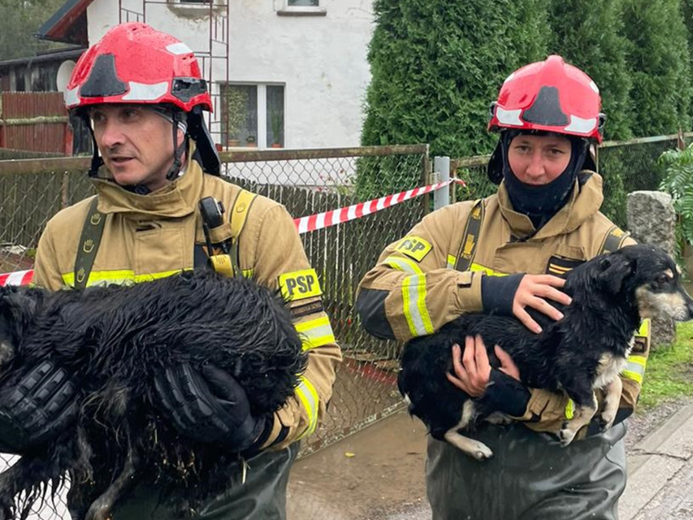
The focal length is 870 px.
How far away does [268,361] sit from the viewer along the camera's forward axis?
206cm

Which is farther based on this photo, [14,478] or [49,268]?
[49,268]

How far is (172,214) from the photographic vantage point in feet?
7.54

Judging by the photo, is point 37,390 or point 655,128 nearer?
point 37,390

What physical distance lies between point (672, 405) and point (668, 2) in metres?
7.63

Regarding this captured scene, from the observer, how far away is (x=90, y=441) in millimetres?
1994

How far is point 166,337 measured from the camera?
1.98 m

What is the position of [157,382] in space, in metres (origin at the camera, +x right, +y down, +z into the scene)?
(-0.42, 0.27, 1.93)

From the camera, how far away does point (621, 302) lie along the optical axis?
263 cm

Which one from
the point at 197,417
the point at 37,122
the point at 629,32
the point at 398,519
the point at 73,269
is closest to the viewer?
the point at 197,417

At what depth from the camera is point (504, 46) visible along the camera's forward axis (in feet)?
26.5

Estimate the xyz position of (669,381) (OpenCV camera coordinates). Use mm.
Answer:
(2700, 1017, 7164)

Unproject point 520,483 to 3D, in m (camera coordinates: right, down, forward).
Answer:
(0.54, 0.70, 2.68)

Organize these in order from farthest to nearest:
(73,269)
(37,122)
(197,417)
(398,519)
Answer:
(37,122), (398,519), (73,269), (197,417)

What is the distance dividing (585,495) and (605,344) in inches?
18.9

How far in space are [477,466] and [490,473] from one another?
48 millimetres

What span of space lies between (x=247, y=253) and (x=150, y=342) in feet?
1.45

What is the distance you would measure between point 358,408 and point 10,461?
2.41 m

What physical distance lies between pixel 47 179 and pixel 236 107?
1041 centimetres

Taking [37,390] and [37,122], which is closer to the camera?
[37,390]

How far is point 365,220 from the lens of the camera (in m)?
6.52

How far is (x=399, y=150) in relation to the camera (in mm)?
5935

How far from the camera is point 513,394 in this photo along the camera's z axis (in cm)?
260
